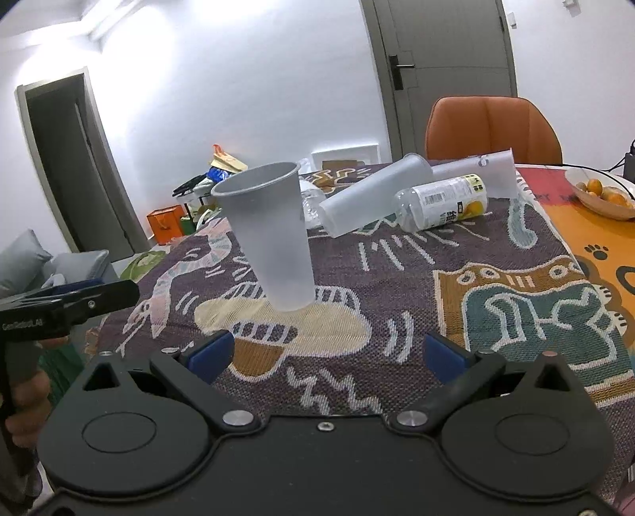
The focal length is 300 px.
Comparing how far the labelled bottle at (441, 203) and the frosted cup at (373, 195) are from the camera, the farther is the frosted cup.
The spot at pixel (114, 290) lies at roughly 0.15 m from the camera.
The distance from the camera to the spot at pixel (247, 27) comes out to 1.46 m.
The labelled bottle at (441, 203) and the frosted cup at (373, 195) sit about 0.10 m from each other.
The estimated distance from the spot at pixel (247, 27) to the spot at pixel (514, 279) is 2.12 m.
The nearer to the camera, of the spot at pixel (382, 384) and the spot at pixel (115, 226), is the spot at pixel (382, 384).
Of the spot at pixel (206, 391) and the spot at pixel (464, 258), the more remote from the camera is the spot at pixel (464, 258).
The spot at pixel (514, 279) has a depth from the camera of 0.27 m.
